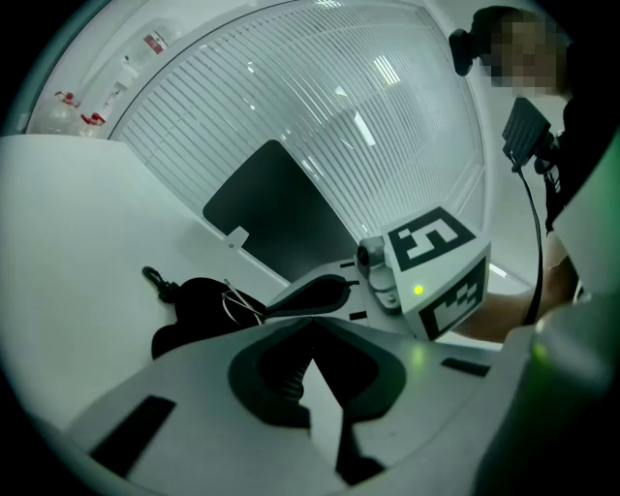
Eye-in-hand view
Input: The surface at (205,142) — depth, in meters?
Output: 0.236 meters.
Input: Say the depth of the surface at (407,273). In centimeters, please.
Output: 7.5 centimeters.
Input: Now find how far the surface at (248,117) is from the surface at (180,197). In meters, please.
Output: 0.234 meters.
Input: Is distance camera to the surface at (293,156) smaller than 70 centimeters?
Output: Yes.
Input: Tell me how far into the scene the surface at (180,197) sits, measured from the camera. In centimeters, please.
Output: 26.0 centimeters.
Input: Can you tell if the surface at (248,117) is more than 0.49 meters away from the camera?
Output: No.
